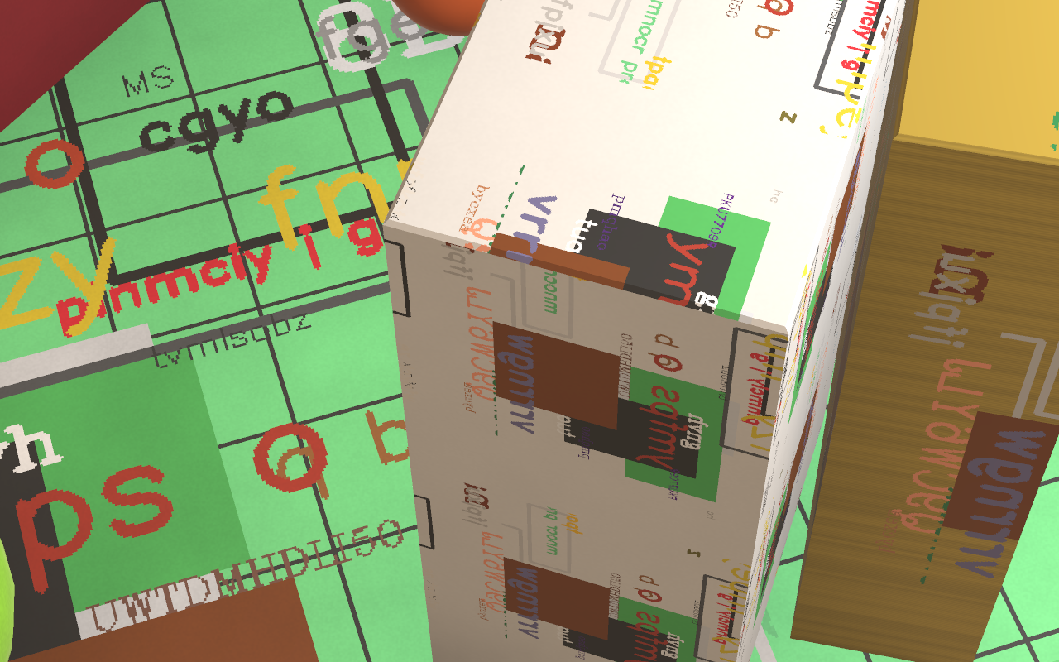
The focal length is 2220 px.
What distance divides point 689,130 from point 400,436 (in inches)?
7.21

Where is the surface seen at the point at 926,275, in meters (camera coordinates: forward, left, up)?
(0.370, -0.066, 0.009)

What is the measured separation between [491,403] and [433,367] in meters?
0.012

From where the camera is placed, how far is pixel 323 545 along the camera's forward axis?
0.508m

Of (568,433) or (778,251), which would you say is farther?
(568,433)

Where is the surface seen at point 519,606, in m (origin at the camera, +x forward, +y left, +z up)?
(0.451, 0.002, -0.056)

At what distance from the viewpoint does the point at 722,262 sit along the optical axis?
345 millimetres

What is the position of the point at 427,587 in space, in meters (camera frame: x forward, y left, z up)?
(0.459, 0.021, -0.053)

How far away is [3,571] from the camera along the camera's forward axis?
0.458 meters

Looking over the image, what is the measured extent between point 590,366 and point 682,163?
37mm

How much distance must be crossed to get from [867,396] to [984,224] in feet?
0.192

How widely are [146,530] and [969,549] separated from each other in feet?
0.619

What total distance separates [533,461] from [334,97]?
0.676ft

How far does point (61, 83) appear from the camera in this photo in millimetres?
583

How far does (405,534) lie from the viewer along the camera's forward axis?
0.510 metres

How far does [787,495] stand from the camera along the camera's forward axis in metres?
0.458

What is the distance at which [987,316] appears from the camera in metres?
0.375

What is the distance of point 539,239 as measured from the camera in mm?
348

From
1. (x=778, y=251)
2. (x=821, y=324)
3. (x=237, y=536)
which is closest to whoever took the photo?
(x=778, y=251)

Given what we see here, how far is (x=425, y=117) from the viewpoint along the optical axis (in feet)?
1.889

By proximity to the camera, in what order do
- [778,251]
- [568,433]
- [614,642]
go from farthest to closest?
[614,642] → [568,433] → [778,251]
